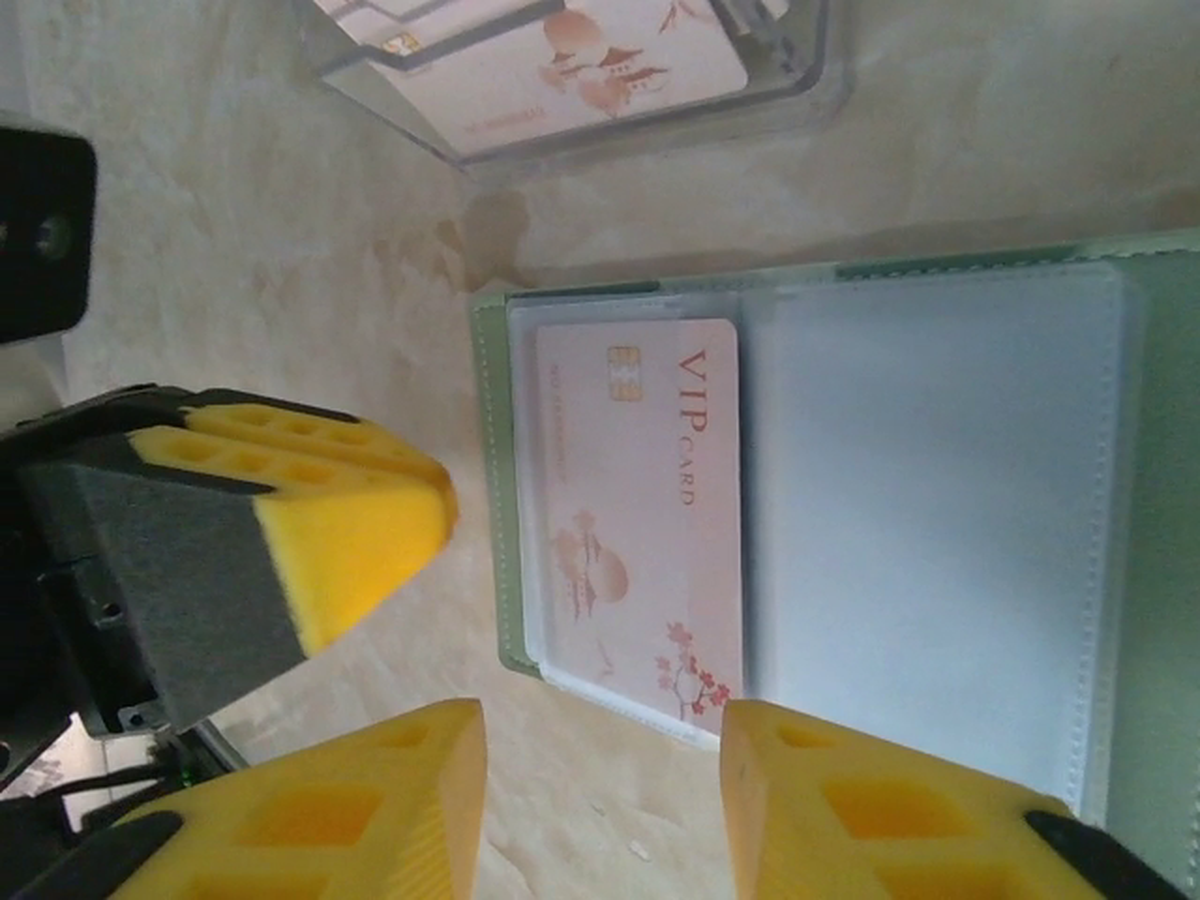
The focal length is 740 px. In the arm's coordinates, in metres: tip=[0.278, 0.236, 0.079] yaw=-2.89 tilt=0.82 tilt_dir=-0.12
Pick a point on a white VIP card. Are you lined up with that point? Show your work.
White VIP card: at (602, 60)
Spot straight below the gripper: (821, 614)
Offset right in the image ≈ -0.043 m
Offset up in the image ≈ 0.100 m
Image right, in the arm's axes = (cos(yaw), sin(yaw)) = (cos(-2.89), sin(-2.89)) = (-0.969, -0.249)
Image up, in the arm's axes = (-sin(yaw), cos(yaw)) = (0.249, -0.969)
Move = offset right * image right + offset up * image up = -0.043 * (-0.969, -0.249) + 0.100 * (0.249, -0.969) = (0.067, -0.086) m
Target = tip + move = (0.278, 0.236) + (0.067, -0.086) = (0.345, 0.150) m
Distance to move = sqrt(0.067^2 + (-0.086)^2) = 0.109 m
Lined up (within 0.02 m)? 0.109 >= 0.02, so no
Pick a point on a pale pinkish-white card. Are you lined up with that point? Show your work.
Pale pinkish-white card: at (634, 394)
Spot straight below the gripper: (821, 614)
Offset right in the image ≈ -0.044 m
Offset up in the image ≈ 0.036 m
Image right, in the arm's axes = (cos(yaw), sin(yaw)) = (cos(-2.89), sin(-2.89)) = (-0.969, -0.249)
Image up, in the arm's axes = (-sin(yaw), cos(yaw)) = (0.249, -0.969)
Move = offset right * image right + offset up * image up = -0.044 * (-0.969, -0.249) + 0.036 * (0.249, -0.969) = (0.052, -0.024) m
Target = tip + move = (0.278, 0.236) + (0.052, -0.024) = (0.330, 0.212) m
Distance to move = sqrt(0.052^2 + (-0.024)^2) = 0.057 m
Lined up (within 0.02 m)? 0.057 >= 0.02, so no
